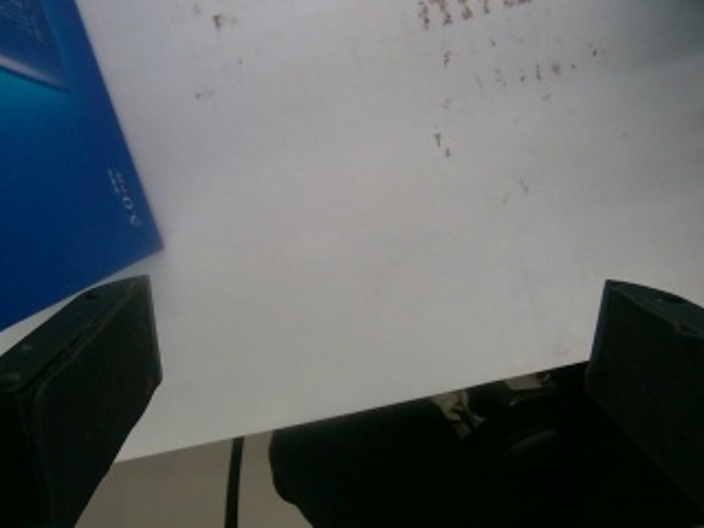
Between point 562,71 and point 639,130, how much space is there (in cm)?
5.9

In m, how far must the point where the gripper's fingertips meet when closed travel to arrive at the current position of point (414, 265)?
0.194

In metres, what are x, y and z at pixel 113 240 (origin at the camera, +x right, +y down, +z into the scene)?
(-0.122, -0.012, 0.237)

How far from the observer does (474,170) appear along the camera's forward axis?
0.293 metres

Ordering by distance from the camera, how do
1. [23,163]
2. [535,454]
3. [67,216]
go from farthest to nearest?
[535,454] → [67,216] → [23,163]

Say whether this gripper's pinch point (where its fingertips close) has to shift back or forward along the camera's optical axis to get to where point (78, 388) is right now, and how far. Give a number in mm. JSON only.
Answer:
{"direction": "back", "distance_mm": 46}

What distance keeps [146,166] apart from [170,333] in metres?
0.109

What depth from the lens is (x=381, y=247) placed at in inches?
11.87

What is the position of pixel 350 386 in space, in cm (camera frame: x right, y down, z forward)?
(-0.1, 8.2, 32.1)

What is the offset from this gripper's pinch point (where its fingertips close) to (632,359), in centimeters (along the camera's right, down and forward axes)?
(4.4, 0.9, -3.1)

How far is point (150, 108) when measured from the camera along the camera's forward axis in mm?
278

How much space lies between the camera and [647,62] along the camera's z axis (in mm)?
283

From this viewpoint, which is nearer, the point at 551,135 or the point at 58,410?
the point at 58,410

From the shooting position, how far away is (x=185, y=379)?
31.6 centimetres

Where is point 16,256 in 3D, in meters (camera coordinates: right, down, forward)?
(-0.122, -0.003, 0.166)

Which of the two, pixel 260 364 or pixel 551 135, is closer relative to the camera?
pixel 551 135

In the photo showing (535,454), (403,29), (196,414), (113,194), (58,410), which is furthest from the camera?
(535,454)

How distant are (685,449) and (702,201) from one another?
0.946 ft

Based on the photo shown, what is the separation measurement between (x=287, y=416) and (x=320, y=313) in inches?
3.06

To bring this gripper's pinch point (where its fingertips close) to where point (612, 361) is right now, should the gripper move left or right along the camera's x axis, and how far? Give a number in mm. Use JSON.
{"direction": "right", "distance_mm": 44}

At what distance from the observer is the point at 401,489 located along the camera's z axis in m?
0.411

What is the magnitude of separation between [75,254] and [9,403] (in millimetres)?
169

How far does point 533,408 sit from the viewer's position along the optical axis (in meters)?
0.588

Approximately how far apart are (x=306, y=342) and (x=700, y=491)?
25.7cm

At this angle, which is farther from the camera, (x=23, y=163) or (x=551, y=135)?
(x=551, y=135)

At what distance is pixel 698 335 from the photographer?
0.070 metres

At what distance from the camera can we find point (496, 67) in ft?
0.920
